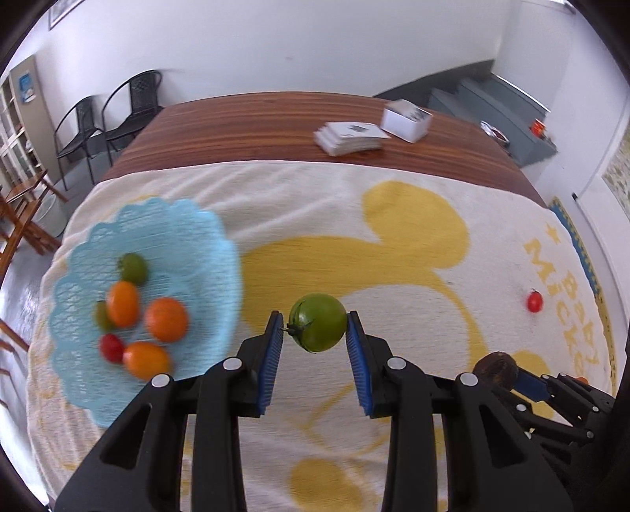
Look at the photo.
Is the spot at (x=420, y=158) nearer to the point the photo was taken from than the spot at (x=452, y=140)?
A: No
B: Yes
B

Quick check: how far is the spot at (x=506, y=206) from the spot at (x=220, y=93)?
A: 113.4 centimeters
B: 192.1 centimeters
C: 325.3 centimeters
B

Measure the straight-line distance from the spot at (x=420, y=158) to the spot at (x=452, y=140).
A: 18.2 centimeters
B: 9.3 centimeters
A

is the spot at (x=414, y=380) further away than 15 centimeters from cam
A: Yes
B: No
B

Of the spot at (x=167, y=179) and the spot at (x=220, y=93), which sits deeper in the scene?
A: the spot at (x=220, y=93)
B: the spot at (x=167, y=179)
A

